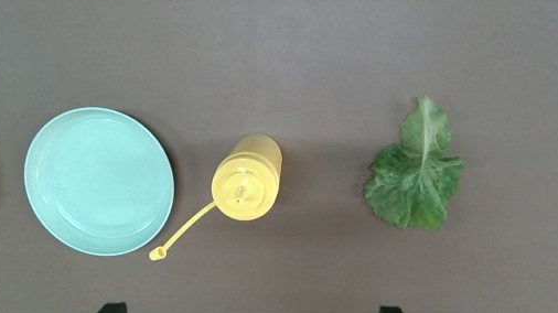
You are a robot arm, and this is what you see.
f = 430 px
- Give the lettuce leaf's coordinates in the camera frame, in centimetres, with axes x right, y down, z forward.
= (15.9, 3.2, 53.9)
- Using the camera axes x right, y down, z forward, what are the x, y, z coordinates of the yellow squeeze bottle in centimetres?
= (-3.5, 1.6, 38.7)
